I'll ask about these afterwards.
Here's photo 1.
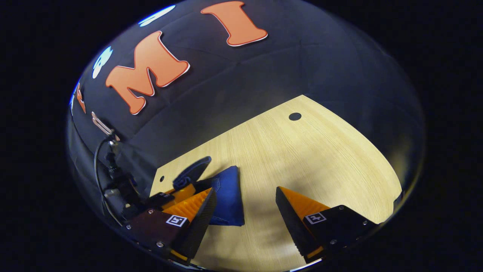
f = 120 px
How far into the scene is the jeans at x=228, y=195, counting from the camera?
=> 31.9 centimeters
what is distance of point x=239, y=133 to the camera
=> 53.7 centimeters
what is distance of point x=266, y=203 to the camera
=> 27.5 centimeters
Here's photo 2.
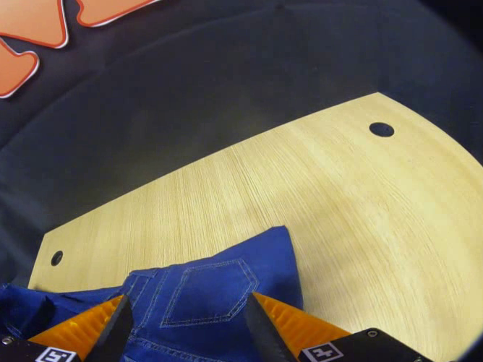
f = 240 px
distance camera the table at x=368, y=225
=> 28.8 centimeters
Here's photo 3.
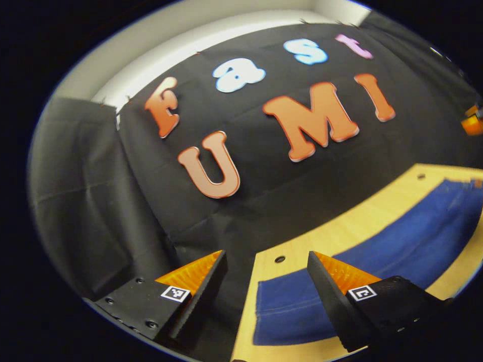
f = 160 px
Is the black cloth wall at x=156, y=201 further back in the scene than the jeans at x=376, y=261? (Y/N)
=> Y
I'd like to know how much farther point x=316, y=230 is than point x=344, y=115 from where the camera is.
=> 21.3 centimeters
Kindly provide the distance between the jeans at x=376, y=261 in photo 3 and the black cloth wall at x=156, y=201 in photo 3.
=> 104.4 centimeters
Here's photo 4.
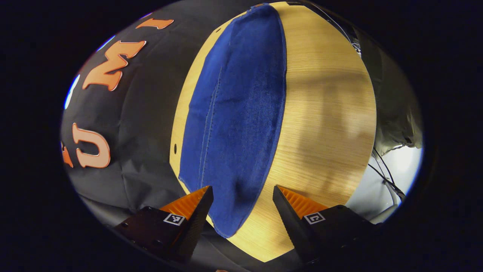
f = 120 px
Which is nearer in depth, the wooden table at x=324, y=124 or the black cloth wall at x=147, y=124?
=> the wooden table
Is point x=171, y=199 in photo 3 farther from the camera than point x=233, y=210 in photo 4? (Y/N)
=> Y
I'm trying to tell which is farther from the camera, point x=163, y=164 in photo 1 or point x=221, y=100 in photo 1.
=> point x=163, y=164 in photo 1
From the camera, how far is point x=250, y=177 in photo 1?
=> 35.8 centimeters
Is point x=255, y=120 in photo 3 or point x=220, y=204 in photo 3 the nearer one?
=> point x=255, y=120 in photo 3
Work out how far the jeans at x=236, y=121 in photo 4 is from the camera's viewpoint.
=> 21.1 centimeters
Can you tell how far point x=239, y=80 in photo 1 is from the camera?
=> 42.0 centimeters
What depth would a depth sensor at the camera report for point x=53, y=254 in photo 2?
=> 43.8 centimeters
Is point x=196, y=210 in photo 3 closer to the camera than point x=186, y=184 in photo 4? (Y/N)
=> N
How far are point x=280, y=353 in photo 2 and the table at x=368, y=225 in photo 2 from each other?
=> 26.7 centimeters
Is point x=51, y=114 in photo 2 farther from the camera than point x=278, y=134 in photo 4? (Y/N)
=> Y
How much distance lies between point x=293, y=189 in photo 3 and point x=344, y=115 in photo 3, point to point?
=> 46.3 centimeters
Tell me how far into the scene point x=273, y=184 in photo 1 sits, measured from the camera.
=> 30.8 centimeters
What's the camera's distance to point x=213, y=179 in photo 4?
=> 25.1 centimeters
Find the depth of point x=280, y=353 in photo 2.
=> 7.7 centimeters
